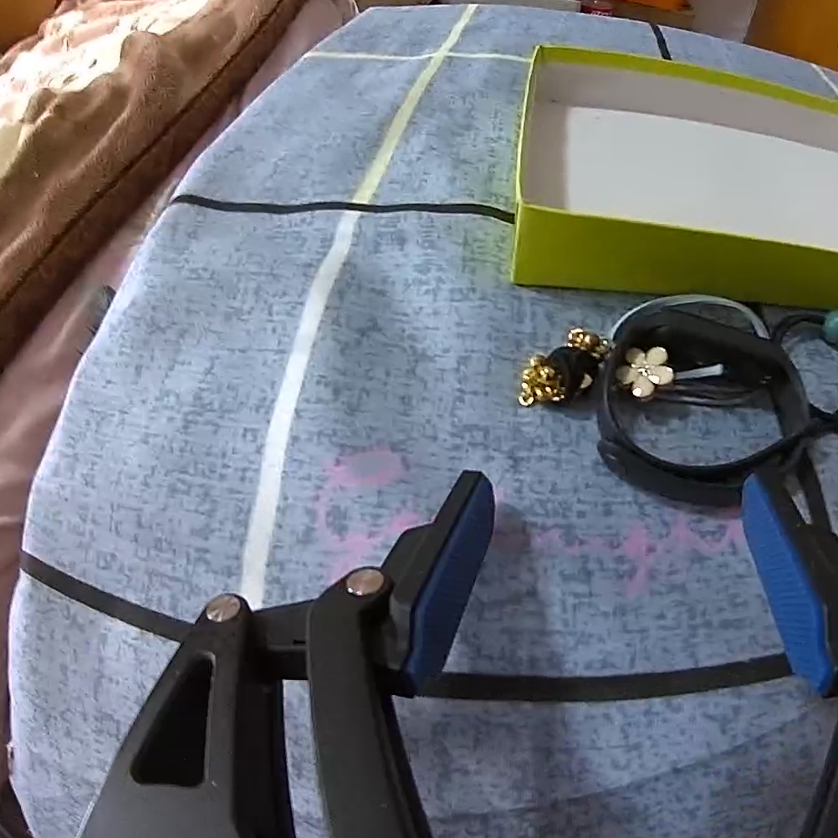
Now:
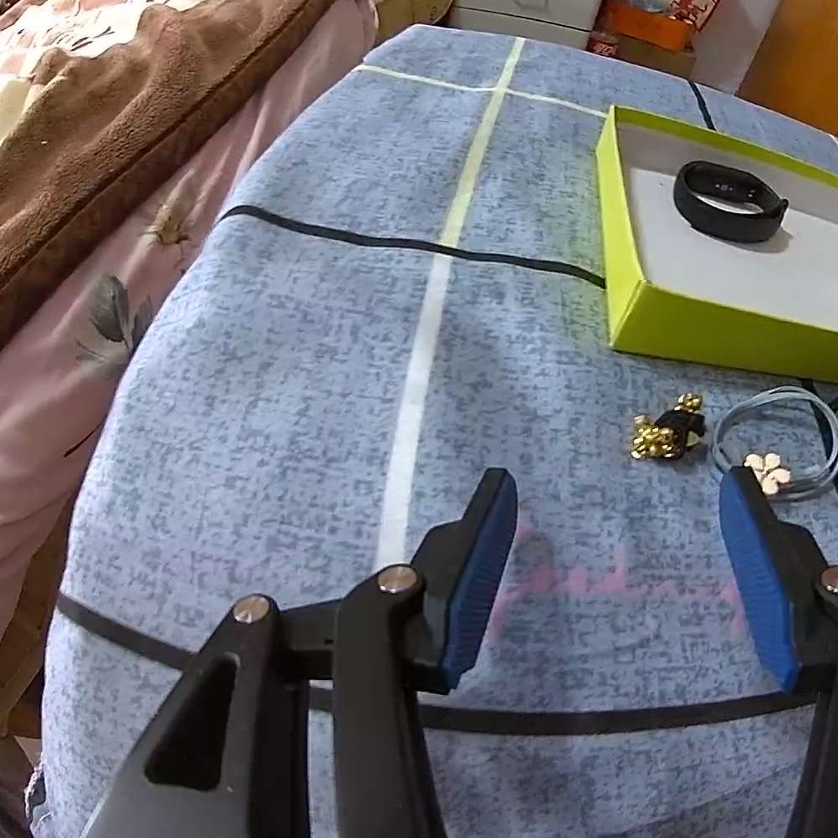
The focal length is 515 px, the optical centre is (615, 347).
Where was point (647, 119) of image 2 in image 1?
[583, 55]
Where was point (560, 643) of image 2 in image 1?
hidden
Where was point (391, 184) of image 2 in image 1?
[316, 154]
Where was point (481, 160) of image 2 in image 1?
[407, 120]
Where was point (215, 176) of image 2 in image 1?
hidden
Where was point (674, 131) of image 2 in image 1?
[615, 64]
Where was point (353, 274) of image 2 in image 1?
[266, 241]
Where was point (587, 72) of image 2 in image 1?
[537, 26]
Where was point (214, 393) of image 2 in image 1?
[141, 362]
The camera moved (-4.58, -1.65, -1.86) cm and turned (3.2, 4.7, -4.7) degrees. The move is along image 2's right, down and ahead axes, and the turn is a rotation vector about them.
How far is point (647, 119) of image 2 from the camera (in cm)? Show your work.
Same point in image 1: (583, 55)
Lens distortion: too large to triangulate
Estimated depth ≈ 26.8 cm
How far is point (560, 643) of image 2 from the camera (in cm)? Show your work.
Same point in image 1: hidden, so can't triangulate
Estimated depth ≈ 11.8 cm
